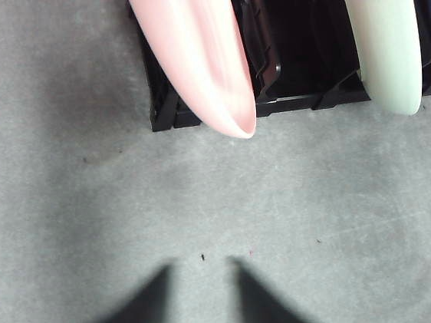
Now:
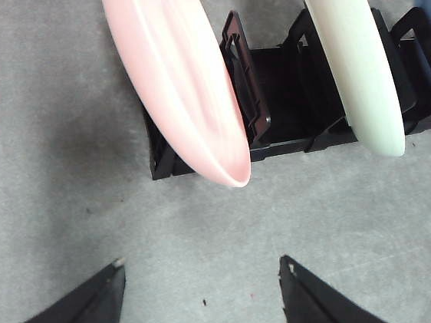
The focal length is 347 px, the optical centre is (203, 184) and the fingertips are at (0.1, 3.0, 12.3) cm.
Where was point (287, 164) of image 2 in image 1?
[293, 121]
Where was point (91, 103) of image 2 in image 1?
[88, 46]
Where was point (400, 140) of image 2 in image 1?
[416, 98]
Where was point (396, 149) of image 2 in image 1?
[410, 107]
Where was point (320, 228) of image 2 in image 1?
[322, 188]
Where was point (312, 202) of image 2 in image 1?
[316, 162]
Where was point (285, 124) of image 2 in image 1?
[293, 78]
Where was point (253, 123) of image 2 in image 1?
[261, 74]
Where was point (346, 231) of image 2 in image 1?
[349, 192]
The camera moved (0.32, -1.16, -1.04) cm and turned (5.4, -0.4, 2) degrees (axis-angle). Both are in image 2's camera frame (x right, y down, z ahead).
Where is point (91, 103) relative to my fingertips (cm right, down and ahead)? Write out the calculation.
Match in image 1: (88, 46)
Lens distortion: small
Corrected for the turn = (88, 46) rotated by (-5.4, 0.4, -2) degrees = (90, 87)
Parallax in y = 87 − 103 = -16 px
Pixels from centre = 87 − 184 = -97 px
Depth = (focal length × move down − pixels from centre × move ahead) ÷ parallax = (347 × (-1.16) − (-97) × (-1.04)) ÷ (-16) = (-402.52 − 100.88) ÷ (-16) = -503.4 ÷ (-16) = 31.5 cm
Right of the camera = (x − centre x) × depth ÷ focal length = (91 − 203) × 31.5 ÷ 347 = -10.2 cm
Down from the camera = (y − centre y) × depth ÷ focal length = (103 − 184) × 31.5 ÷ 347 = -7.4 cm
From the fingertips = (right, down, depth) − fingertips = (-10.2, -7.4, 31.5) − (0.1, 3.0, 12.3) = (-10.3, -10.4, 19.2) cm
Between the fingers? no
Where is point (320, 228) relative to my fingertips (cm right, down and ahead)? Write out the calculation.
Match in image 1: (322, 188)
Lens distortion: small
Corrected for the turn = (322, 188) rotated by (-5.4, 0.4, -2) degrees = (326, 217)
Parallax in y = 217 − 228 = -11 px
Pixels from centre = 217 − 184 = 33 px
Depth = (focal length × move down − pixels from centre × move ahead) ÷ parallax = (347 × (-1.16) − 33 × (-1.04)) ÷ (-11) = (-402.52 − (-34.32)) ÷ (-11) = -368.2 ÷ (-11) = 33.5 cm
Right of the camera = (x − centre x) × depth ÷ focal length = (320 − 203) × 33.5 ÷ 347 = 11.3 cm
Down from the camera = (y − centre y) × depth ÷ focal length = (228 − 184) × 33.5 ÷ 347 = 4.2 cm
From the fingertips = (right, down, depth) − fingertips = (11.3, 4.2, 33.5) − (0.1, 3.0, 12.3) = (11.2, 1.2, 21.2) cm
Between the fingers? no
